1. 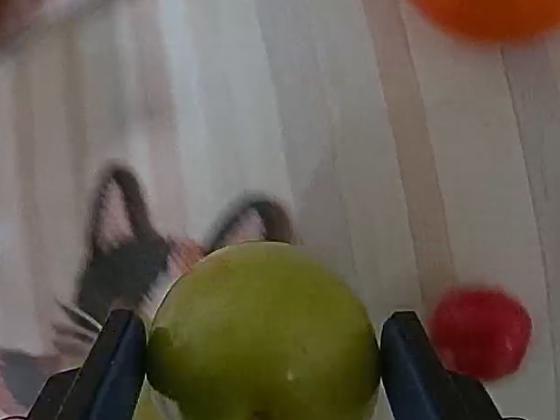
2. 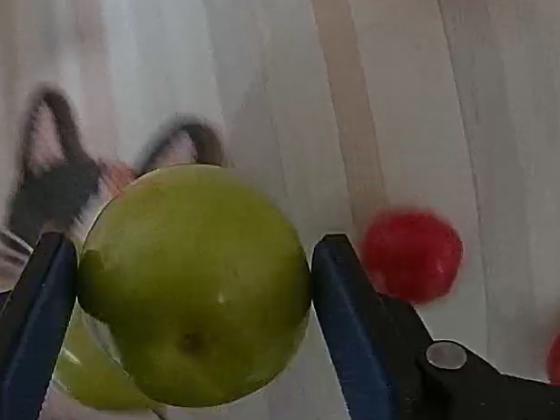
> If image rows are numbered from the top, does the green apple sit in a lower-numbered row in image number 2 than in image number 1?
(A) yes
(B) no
(A)
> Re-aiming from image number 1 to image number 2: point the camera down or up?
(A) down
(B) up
(A)
